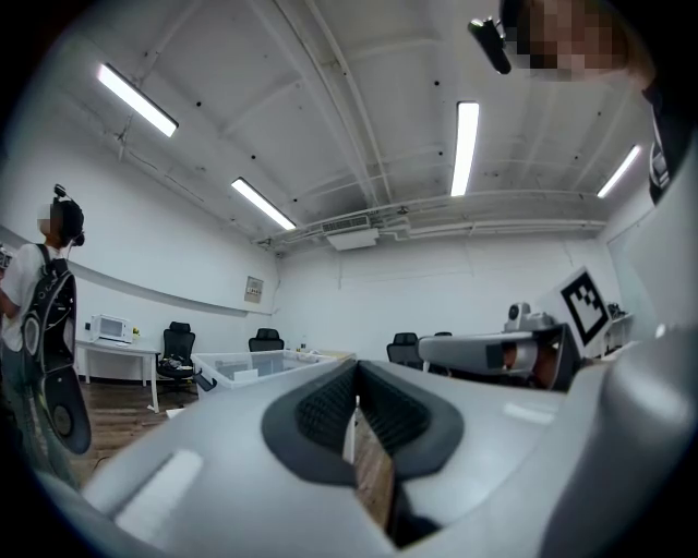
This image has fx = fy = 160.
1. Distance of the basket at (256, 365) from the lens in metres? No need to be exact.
0.8
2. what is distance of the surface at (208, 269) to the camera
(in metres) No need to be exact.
2.4
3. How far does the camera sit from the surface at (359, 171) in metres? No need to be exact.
2.2
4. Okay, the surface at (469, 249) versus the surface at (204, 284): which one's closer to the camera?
surface at (204, 284)
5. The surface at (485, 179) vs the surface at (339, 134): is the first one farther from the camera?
yes
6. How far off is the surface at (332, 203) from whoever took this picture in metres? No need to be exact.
3.0
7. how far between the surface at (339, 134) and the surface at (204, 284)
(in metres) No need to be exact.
3.2
